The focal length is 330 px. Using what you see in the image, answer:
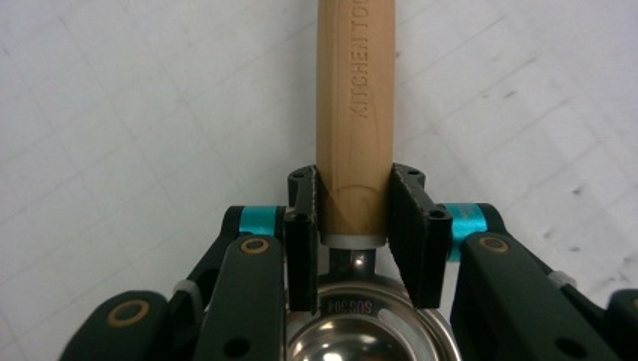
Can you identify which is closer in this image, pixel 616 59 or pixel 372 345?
pixel 372 345

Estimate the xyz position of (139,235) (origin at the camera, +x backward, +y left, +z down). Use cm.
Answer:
(-11.7, 6.5, 2.0)

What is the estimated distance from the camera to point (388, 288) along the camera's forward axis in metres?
0.09

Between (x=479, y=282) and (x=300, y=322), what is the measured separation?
47mm

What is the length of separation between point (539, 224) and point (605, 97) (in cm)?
5.5

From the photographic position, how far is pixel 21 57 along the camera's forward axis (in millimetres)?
124

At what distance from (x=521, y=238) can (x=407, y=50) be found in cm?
8.1

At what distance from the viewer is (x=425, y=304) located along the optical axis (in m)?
0.08

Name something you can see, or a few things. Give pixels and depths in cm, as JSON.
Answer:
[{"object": "shiny silver steel scoop", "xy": [369, 331], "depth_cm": 8.6}]

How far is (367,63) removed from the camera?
3.59 inches

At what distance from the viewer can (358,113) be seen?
91mm

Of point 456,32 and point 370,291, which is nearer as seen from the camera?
point 370,291

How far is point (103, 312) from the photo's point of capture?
0.170 ft

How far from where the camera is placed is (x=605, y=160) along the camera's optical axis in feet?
0.39

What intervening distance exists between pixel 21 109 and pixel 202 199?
0.255ft

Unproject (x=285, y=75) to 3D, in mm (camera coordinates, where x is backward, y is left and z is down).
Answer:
(-122, 12, -39)

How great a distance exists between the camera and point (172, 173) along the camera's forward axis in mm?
119
